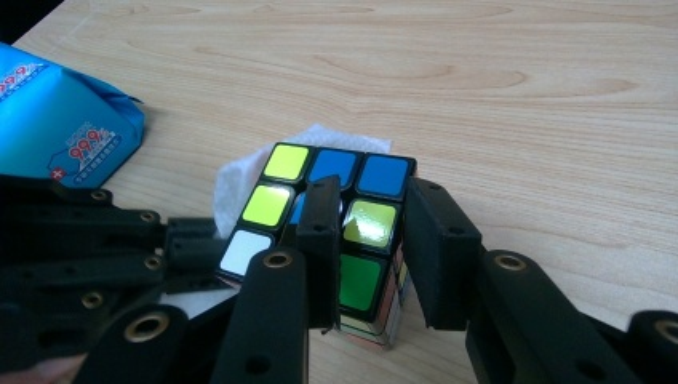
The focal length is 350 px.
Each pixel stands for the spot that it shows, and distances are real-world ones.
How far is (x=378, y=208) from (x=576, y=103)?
0.153m

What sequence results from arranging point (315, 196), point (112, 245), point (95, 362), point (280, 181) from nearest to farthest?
point (95, 362) < point (315, 196) < point (280, 181) < point (112, 245)

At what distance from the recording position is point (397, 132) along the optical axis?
7.84 inches

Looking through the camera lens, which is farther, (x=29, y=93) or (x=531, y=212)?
(x=29, y=93)

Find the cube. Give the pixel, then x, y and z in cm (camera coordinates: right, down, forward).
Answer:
(352, 216), at (0.4, 0.7, 9.4)

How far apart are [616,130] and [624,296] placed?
8.3cm

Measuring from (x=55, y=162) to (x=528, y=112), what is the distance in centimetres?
26.9

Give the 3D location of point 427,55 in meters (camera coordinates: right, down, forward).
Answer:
(0.059, -0.089, 0.227)

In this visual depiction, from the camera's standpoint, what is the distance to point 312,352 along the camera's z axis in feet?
0.484

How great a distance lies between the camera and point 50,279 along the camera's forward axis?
10.3 centimetres

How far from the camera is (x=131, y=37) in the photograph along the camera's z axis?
0.339 meters

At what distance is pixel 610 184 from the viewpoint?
0.155 meters

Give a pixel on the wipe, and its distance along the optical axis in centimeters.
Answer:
[240, 181], 13.4 centimeters

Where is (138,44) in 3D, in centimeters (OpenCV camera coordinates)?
(-19.1, -14.1, 32.9)

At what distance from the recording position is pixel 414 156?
188mm

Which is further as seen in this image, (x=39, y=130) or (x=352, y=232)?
(x=39, y=130)

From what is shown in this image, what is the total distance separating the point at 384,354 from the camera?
0.141 meters

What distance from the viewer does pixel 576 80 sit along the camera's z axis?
0.621 ft

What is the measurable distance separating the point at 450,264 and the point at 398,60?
189 millimetres
